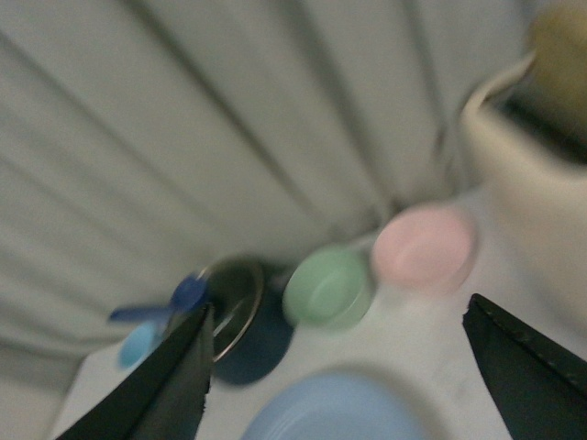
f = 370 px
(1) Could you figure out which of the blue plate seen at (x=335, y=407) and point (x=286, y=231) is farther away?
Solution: point (x=286, y=231)
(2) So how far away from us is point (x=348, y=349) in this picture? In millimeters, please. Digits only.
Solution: 451
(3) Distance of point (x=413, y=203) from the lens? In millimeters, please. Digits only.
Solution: 461
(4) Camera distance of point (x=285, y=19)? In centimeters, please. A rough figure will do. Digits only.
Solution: 30
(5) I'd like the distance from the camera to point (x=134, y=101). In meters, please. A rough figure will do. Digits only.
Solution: 0.34
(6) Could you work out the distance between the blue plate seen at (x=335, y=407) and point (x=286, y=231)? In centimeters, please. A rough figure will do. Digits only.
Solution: 22
